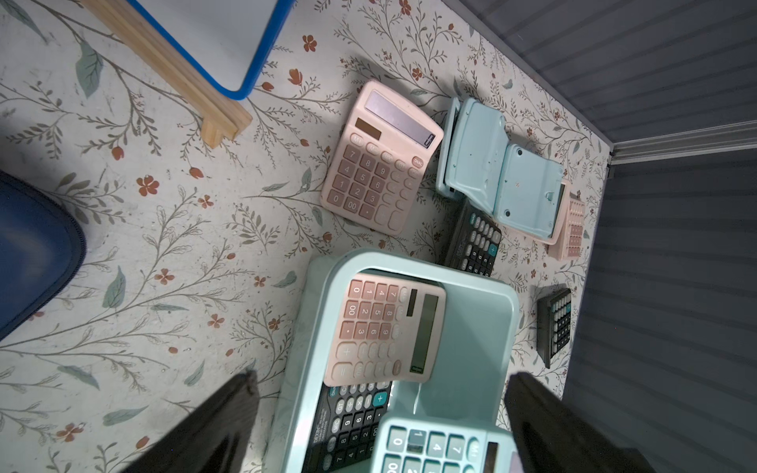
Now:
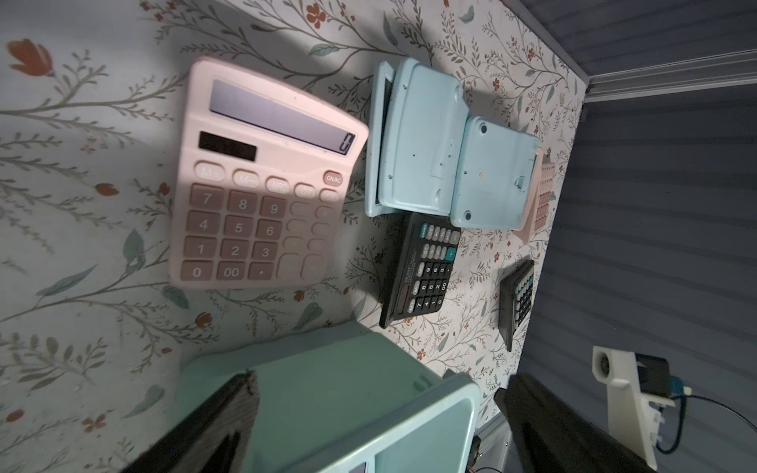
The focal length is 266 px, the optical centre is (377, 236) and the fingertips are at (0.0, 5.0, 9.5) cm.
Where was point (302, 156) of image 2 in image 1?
[403, 143]
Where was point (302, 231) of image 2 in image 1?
[394, 192]
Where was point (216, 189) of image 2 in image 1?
[357, 150]
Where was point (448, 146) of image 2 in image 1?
[494, 154]
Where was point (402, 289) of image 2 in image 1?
[453, 261]
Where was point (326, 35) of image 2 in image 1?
[421, 84]
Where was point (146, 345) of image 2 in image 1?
[296, 241]
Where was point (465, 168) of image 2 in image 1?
[505, 178]
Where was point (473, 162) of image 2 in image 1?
[512, 174]
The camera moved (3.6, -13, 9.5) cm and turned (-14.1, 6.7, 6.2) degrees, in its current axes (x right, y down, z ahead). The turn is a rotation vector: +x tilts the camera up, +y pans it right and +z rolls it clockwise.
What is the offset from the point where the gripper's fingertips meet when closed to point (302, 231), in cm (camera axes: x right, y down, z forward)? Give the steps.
In image 1: (394, 192)
Lens distortion: small
With the camera's turn undone = (394, 192) rotated by (14.1, -6.7, -6.2) degrees = (354, 120)
Parallax in y = 120 - 231 = -111 px
Pixels from centre = 120 - 236 = -116 px
Depth = (focal length · move down - pixels from centre · move ahead) / parallax = (266 · (-13) - (-116) · 9.5) / (-111) = (-3458 - (-1102)) / (-111) = -2356 / (-111) = 21.2 cm
Right of the camera = (x - centre x) · depth / focal length = (302 - 377) · 21.2 / 266 = -6.0 cm
Down from the camera = (y - centre y) · depth / focal length = (231 - 236) · 21.2 / 266 = -0.4 cm
Offset = (right, down, depth) - fingertips = (-6.0, -0.4, 21.2) - (0.0, 5.0, 9.5) = (-6.0, -5.4, 11.7) cm
Between the fingers? no
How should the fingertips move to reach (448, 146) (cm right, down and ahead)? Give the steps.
In image 1: (494, 154)
Lens distortion: small
With the camera's turn undone = (494, 154) rotated by (14.1, -6.7, -6.2) degrees = (456, 68)
Parallax in y = 68 - 146 = -78 px
Pixels from centre = 68 - 236 = -168 px
Depth = (focal length · move down - pixels from centre · move ahead) / parallax = (266 · (-13) - (-168) · 9.5) / (-78) = (-3458 - (-1596)) / (-78) = -1862 / (-78) = 23.9 cm
Right of the camera ≈ 6.4 cm
Down from the camera ≈ -7.5 cm
Offset = (right, down, depth) - fingertips = (6.4, -7.5, 23.9) - (0.0, 5.0, 9.5) = (6.4, -12.5, 14.4) cm
Between the fingers? no
